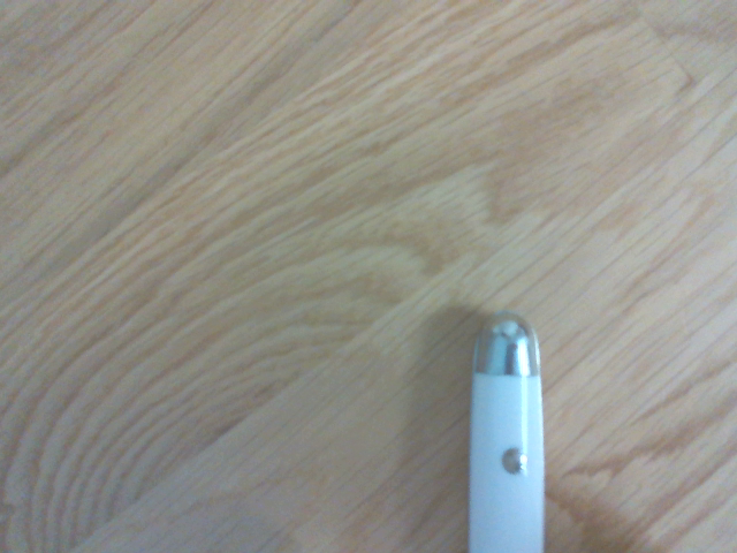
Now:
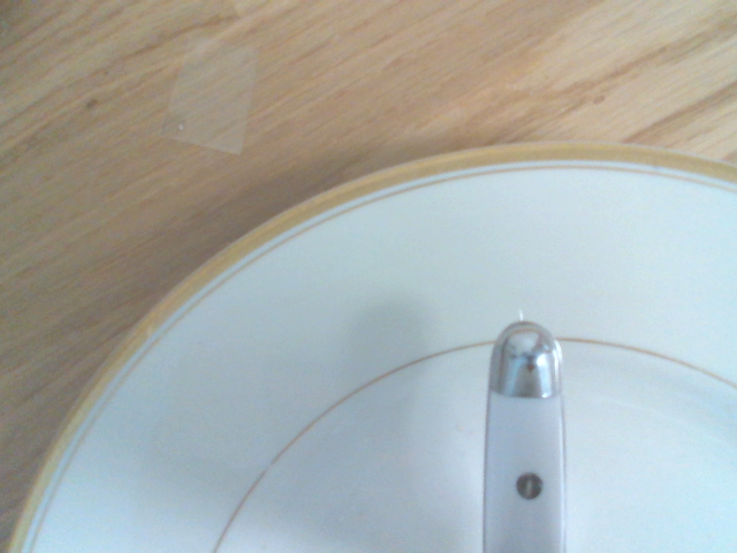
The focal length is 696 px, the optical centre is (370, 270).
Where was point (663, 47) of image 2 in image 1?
out of view
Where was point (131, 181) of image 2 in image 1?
out of view
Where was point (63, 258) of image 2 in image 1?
out of view
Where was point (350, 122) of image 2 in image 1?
out of view
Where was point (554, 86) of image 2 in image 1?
out of view
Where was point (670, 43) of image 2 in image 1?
out of view
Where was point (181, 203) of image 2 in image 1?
out of view
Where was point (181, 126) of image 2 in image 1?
out of view
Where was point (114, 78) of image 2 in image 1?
out of view
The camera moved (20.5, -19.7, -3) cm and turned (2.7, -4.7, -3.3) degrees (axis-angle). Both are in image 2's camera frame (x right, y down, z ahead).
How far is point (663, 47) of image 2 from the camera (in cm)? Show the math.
In image 1: out of view, so can't triangulate
Estimated depth ≈ 19.2 cm
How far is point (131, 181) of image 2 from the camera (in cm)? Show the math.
In image 1: out of view, so can't triangulate
Estimated depth ≈ 20.0 cm
